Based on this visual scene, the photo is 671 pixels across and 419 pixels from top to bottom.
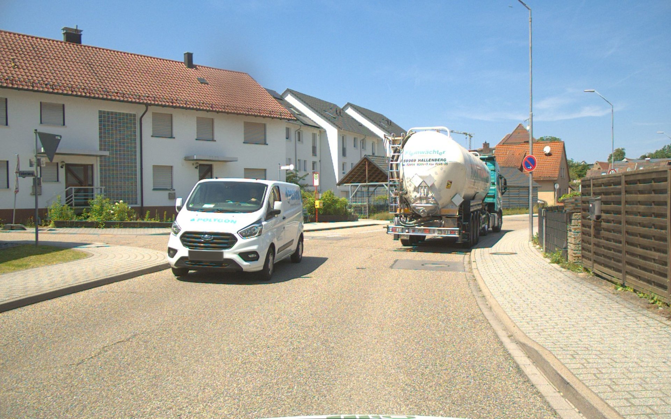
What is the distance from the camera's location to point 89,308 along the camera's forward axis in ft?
25.7

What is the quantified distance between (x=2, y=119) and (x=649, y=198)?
26715mm

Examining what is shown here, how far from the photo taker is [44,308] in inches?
299

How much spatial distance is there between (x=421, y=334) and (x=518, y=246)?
1251cm

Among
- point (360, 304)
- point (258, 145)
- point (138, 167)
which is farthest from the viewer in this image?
point (258, 145)

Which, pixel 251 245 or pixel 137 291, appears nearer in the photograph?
pixel 137 291

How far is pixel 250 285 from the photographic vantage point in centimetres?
1033

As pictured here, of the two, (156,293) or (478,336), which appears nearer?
(478,336)

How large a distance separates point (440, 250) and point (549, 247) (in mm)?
3779

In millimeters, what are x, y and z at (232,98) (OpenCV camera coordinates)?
(-6782, -6396, 35127)

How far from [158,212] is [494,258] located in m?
21.4

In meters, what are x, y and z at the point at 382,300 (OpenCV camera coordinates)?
(0.66, 1.45, 9.04)

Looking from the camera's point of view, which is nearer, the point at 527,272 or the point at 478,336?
the point at 478,336

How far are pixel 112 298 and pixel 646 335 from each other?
7174mm

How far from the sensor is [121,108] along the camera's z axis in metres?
29.5

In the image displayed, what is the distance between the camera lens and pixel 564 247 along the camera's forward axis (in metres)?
13.1

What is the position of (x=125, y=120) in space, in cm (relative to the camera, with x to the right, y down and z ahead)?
(-1138, -430, 2987)

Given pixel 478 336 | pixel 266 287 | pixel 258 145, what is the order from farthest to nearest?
pixel 258 145
pixel 266 287
pixel 478 336

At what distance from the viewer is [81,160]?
1107 inches

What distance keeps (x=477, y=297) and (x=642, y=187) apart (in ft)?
9.90

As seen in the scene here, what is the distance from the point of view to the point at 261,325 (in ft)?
23.5

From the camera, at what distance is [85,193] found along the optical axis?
93.0 ft

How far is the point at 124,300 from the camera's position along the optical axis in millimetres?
8482
